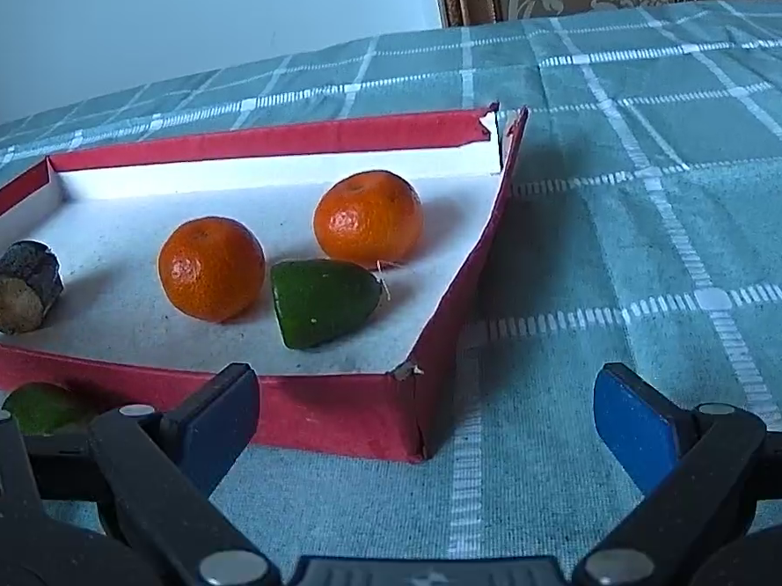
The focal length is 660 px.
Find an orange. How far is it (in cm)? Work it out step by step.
Pixel: (212, 260)
Opposite edges: (195, 317), (228, 218)
Apparent size = √((228 − 195)² + (317 − 218)²) = 104 px
Real size ≈ 4.2 cm
Depth = focal length × real size / apparent size = 660 × 4.2 / 104 = 26.7 cm
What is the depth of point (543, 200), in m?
0.308
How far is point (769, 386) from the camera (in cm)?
18.0
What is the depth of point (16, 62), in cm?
83.0
